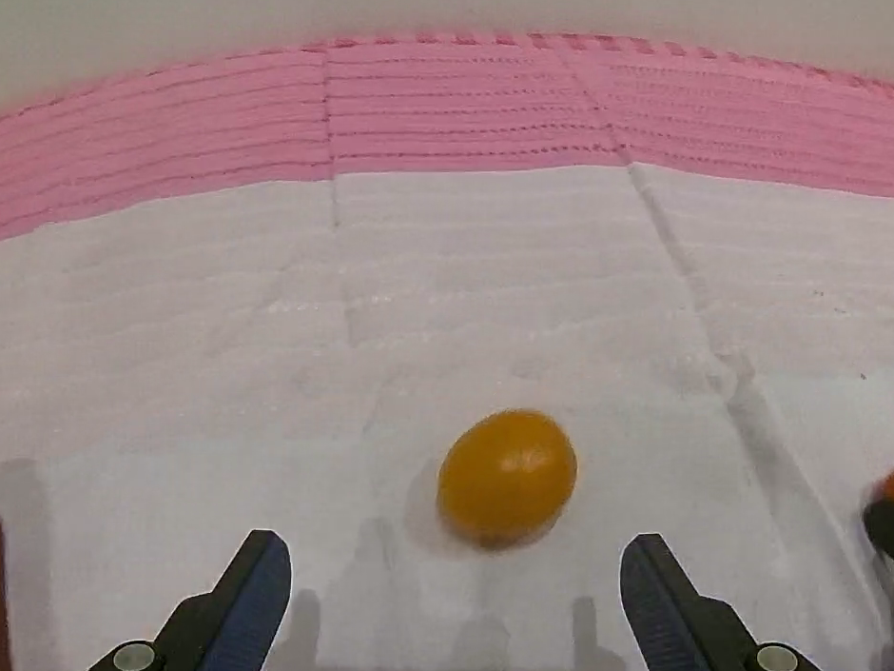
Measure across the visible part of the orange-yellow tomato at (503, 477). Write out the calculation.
Real span: about 3.5 cm
Edges: (461, 435), (551, 525)
Apparent span = sqrt((551 - 461)^2 + (525 - 435)^2) = 127 px
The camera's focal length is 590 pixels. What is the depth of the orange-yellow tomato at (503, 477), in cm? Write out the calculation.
Distance from the camera = focal length * real span / apparent span = 590 * 3.5 / 127 = 16.3 cm
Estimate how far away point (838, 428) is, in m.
0.194
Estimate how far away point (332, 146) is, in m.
0.263
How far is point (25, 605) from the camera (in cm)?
14.1
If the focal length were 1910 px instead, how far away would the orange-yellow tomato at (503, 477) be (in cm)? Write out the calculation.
Distance from the camera = focal length * real span / apparent span = 1910 * 3.5 / 127 = 52.6 cm
